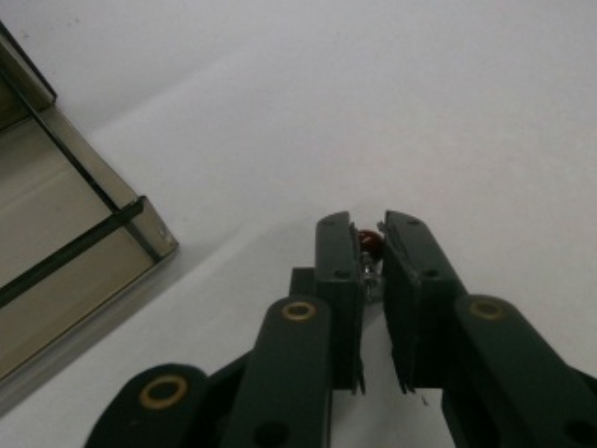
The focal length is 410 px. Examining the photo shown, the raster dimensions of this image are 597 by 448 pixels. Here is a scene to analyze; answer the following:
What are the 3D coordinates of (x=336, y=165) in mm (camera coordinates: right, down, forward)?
(12, -19, 128)

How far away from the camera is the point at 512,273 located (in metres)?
0.113

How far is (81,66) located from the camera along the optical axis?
0.144 meters

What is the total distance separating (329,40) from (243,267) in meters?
0.094

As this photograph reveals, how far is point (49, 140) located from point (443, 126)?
12.6 centimetres

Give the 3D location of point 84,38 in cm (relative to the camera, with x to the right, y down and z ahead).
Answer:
(-7.6, -6.7, 15.0)

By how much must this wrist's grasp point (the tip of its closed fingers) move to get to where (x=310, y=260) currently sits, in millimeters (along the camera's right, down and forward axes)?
(-13, 3, 2)

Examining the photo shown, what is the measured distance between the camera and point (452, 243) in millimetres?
117

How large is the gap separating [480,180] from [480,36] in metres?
0.068

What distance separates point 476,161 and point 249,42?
9.2 centimetres

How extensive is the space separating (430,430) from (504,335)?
5.0cm

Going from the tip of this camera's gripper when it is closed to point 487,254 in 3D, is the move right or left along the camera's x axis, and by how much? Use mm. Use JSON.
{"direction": "right", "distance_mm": 39}

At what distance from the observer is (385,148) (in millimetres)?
131

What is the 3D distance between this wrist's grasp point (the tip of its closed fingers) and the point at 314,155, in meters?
0.036

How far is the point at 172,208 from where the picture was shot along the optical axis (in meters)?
0.121

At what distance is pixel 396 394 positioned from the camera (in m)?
0.099

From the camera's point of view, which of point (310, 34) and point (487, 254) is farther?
point (310, 34)

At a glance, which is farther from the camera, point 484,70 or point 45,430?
point 484,70

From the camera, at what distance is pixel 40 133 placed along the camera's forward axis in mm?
129

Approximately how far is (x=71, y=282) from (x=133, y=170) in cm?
3.7

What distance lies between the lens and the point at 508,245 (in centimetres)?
11.7

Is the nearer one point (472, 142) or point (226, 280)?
point (226, 280)

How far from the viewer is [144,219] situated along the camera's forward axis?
116mm

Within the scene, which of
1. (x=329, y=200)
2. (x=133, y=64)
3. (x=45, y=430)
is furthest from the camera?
(x=133, y=64)

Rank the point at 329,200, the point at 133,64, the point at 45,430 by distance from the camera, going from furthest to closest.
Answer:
the point at 133,64 > the point at 329,200 > the point at 45,430

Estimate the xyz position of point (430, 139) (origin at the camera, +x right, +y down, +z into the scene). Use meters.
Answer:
(0.044, -0.028, 0.133)

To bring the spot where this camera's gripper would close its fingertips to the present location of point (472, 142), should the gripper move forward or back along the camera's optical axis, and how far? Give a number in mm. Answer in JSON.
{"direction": "forward", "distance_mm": 20}
